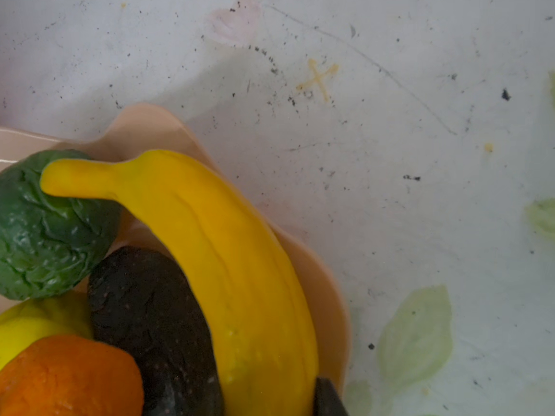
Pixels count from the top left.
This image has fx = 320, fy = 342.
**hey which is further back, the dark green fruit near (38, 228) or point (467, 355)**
Point (467, 355).

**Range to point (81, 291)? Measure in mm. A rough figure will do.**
It's roughly 154 millimeters from the lens.

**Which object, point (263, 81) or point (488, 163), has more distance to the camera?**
My answer is point (263, 81).

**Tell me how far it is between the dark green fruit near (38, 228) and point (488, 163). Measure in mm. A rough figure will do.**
The distance is about 204 millimeters.

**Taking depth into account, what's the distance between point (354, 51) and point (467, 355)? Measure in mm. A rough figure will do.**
160 millimeters

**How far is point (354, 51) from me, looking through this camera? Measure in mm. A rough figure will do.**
188 millimeters, roughly.

